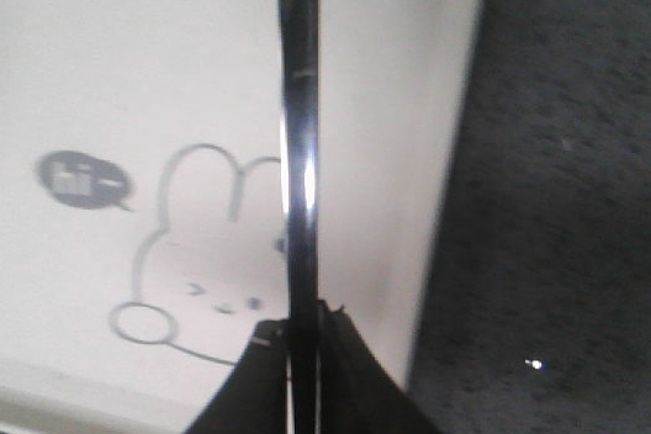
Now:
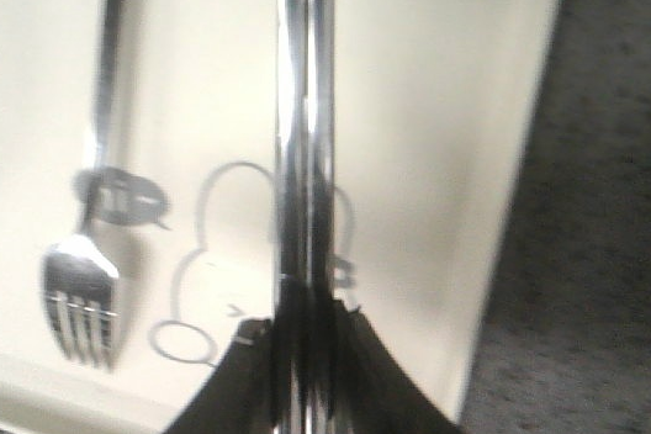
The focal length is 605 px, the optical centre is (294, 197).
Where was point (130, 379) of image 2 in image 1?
[88, 363]
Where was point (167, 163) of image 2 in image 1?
[130, 147]
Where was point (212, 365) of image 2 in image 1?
[173, 345]
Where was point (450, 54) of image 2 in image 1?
[391, 44]
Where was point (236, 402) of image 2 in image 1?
on the gripper
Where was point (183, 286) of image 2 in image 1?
[144, 267]
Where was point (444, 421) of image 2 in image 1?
on the gripper
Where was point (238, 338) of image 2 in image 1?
on the gripper
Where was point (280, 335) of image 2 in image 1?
on the gripper
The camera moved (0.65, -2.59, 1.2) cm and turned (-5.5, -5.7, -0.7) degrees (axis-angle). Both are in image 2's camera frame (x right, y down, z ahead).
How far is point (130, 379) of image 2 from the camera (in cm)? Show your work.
Match in image 1: (88, 363)
Lens distortion: small
Without the rotation = (88, 363) rotated by (5.5, 5.7, 0.7) degrees = (155, 296)
Disparity in y = 296 - 379 = -83 px
Pixels from centre = 296 - 197 = 99 px
Depth = (focal length × move down - pixels from centre × move ahead) / disparity = (605 × (-2.59) - 99 × 1.2) / (-83) = (-1566.95 - 118.8) / (-83) = -1685.75 / (-83) = 20.3 cm
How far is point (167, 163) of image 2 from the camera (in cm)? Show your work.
Match in image 1: (130, 147)
Lens distortion: small
Without the rotation = (130, 147) rotated by (5.5, 5.7, 0.7) degrees = (192, 88)
Disparity in y = 88 - 163 = -75 px
Pixels from centre = 88 - 197 = -109 px
Depth = (focal length × move down - pixels from centre × move ahead) / disparity = (605 × (-2.59) - (-109) × 1.2) / (-75) = (-1566.95 - (-130.8)) / (-75) = -1436.15 / (-75) = 19.1 cm
